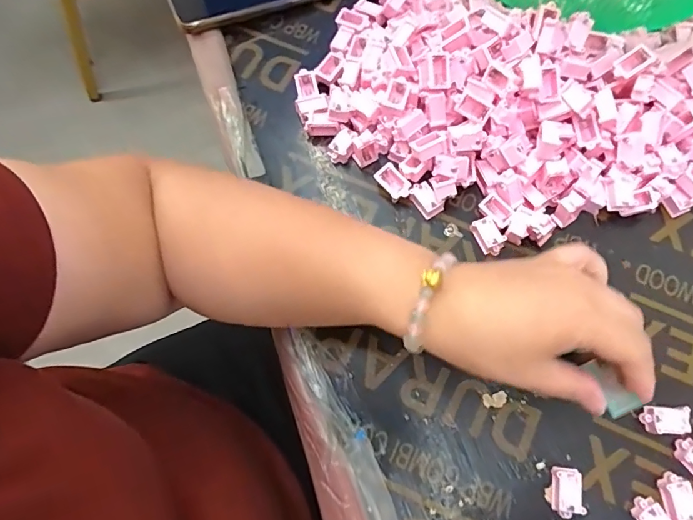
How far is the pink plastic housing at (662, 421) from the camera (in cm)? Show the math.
Opposite edges: (639, 420), (691, 422)
Physical span: about 3.6 cm
Span in the image = sqrt((691 - 639)^2 + (422 - 420)^2) = 52 px
Focal length: about 460 px
Distance from the camera = focal length * physical span / span in the image = 460 * 3.6 / 52 = 31.8 cm
